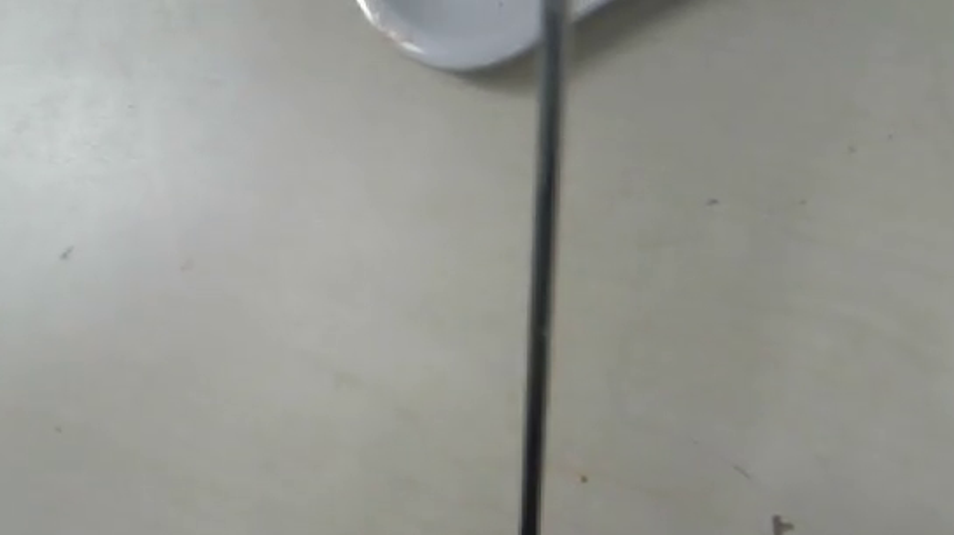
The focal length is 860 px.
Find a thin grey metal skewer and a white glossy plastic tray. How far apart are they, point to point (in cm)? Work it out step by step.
Thin grey metal skewer: at (545, 189), depth: about 20.4 cm
White glossy plastic tray: at (455, 34), depth: about 20.6 cm
Offset across the image: about 4.3 cm
Depth offset = 20.6 - 20.4 = 0.2 cm
Distance = sqrt(offset across the image^2 + depth offset^2) = sqrt(4.3^2 + 0.2^2) = 4.3 cm
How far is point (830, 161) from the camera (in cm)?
18.7
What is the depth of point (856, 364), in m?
0.18
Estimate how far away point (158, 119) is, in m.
0.24
